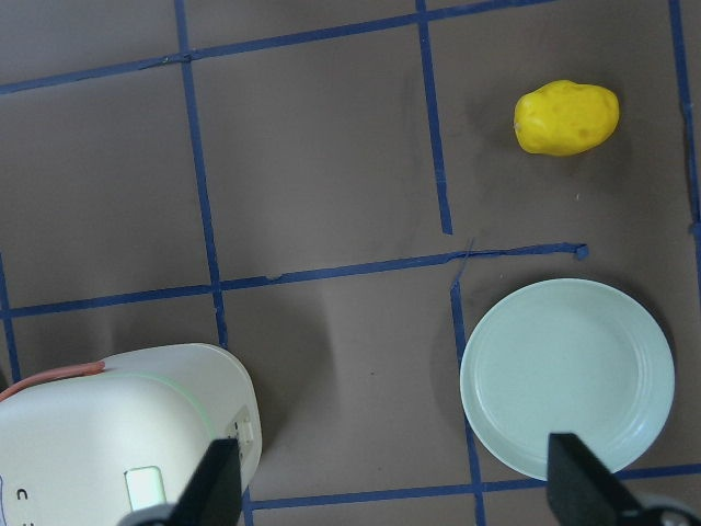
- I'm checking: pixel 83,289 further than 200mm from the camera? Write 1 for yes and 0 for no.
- 1
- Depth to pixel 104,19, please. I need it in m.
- About 0.521m.
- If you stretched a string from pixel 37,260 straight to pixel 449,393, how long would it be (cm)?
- About 46.1cm.
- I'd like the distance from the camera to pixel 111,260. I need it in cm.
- About 53.8cm.
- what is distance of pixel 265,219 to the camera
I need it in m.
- About 0.521m.
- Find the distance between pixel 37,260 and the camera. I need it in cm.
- About 54.5cm.
